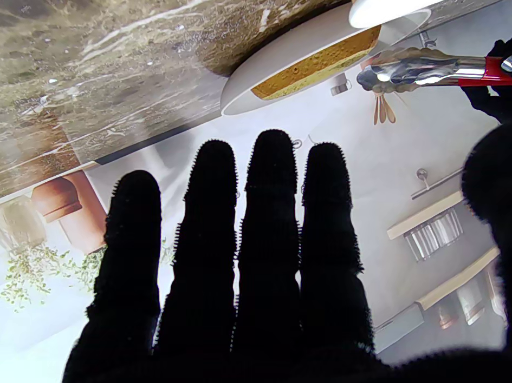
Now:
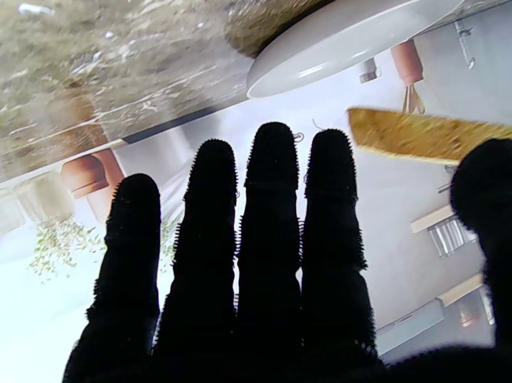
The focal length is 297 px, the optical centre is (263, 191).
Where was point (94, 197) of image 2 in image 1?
[66, 220]
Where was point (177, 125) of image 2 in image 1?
[150, 144]
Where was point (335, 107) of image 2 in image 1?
[307, 121]
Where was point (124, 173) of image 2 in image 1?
[98, 194]
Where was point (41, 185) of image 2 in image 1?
[11, 211]
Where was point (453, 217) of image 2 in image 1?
[428, 222]
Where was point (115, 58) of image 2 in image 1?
[65, 98]
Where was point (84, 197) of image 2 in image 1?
[56, 220]
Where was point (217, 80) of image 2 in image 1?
[182, 104]
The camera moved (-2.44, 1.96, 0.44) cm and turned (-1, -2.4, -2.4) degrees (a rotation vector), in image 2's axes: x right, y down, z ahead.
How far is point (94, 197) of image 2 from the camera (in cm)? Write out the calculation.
In image 1: (66, 220)
Lens distortion: small
Without the rotation = (66, 220) rotated by (1, 2.4, 2.4) degrees = (83, 206)
Parallax in x = 83 - 94 = -11 px
Pixels from centre = 83 - 263 = -180 px
Depth = (focal length × move right - pixels from centre × move ahead) / parallax = (297 × (-2.44) - (-180) × 0.44) / (-11) = (-724.68 - (-79.2)) / (-11) = -645.48 / (-11) = 58.7 cm
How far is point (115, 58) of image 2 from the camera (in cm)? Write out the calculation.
In image 1: (65, 98)
Lens distortion: small
Without the rotation = (65, 98) rotated by (1, 2.4, 2.4) degrees = (85, 87)
Parallax in x = 85 - 115 = -30 px
Pixels from centre = 85 - 263 = -178 px
Depth = (focal length × move right - pixels from centre × move ahead) / parallax = (297 × (-2.44) - (-178) × 0.44) / (-30) = (-724.68 - (-78.32)) / (-30) = -646.36 / (-30) = 21.5 cm
